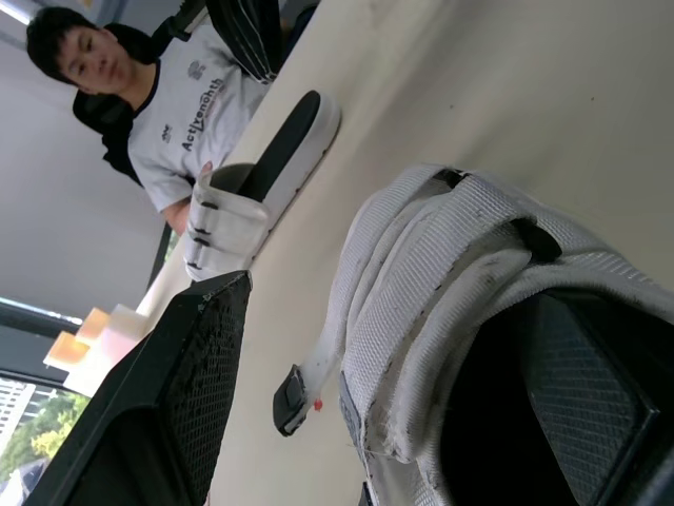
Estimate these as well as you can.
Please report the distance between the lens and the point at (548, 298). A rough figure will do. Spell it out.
Seven centimetres.
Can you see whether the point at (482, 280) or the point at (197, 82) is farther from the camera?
The point at (197, 82).
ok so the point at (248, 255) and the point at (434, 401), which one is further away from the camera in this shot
The point at (248, 255).
